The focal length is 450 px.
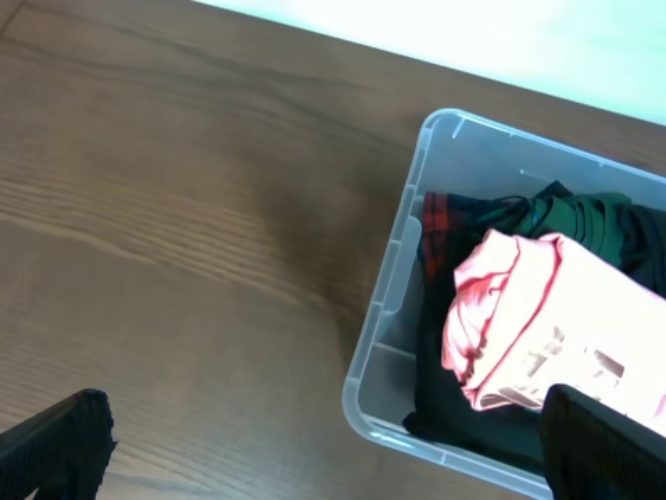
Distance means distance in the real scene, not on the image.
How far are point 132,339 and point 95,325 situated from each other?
0.132 feet

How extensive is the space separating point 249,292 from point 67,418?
0.381 metres

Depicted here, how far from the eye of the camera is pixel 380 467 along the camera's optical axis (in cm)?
41.2

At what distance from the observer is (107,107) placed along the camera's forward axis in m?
0.515

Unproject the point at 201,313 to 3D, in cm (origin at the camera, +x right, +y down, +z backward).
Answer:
(-13.1, 6.3, -44.4)

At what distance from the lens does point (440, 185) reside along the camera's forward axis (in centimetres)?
49.1

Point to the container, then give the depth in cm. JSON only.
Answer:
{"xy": [385, 313], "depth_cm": 35.1}

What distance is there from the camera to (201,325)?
0.439 m

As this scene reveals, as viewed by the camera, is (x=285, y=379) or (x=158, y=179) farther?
(x=158, y=179)

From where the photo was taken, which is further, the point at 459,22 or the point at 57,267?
the point at 459,22

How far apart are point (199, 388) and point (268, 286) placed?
0.118m

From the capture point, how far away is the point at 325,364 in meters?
0.439

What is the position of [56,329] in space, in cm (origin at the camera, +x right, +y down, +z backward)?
(-26.9, 7.7, -42.3)

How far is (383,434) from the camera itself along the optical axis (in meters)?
0.299

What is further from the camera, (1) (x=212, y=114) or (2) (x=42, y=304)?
(1) (x=212, y=114)

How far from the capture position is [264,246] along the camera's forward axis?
0.475 metres

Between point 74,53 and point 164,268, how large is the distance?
0.309 metres

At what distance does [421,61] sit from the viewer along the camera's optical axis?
22.93 inches
